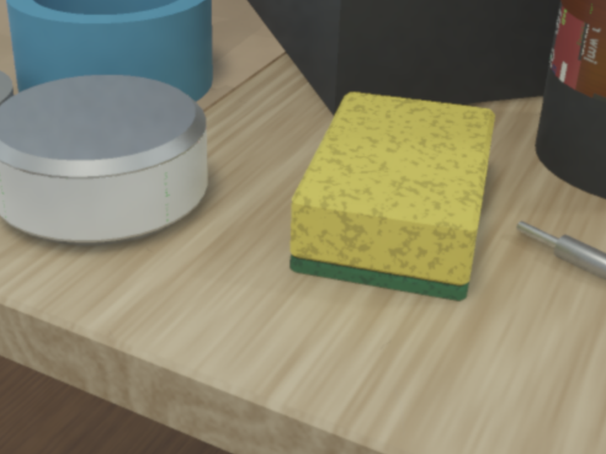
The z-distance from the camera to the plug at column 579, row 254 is 32.7 cm.
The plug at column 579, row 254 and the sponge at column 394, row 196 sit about 7.1 cm from each other.
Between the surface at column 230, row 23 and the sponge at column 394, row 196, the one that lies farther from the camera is the surface at column 230, row 23.
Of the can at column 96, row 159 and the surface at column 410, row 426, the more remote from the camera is the can at column 96, row 159.
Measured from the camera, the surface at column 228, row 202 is 36.2 cm away.
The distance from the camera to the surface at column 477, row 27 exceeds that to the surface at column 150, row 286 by 11.3 cm.
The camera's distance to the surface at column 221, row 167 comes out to 38.6 cm.
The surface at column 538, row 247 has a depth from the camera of 34.2 cm.
